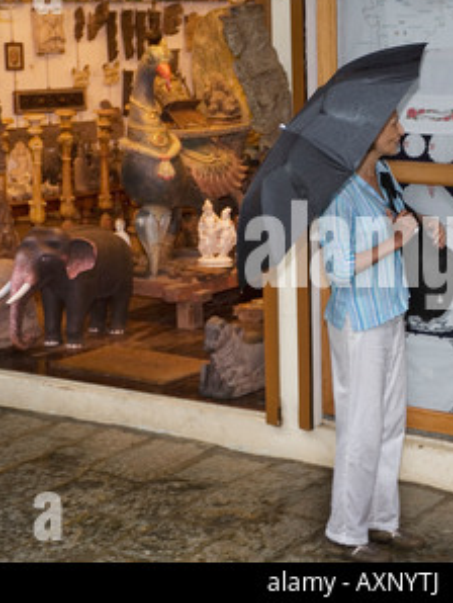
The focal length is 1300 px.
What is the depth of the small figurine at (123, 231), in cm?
822.7
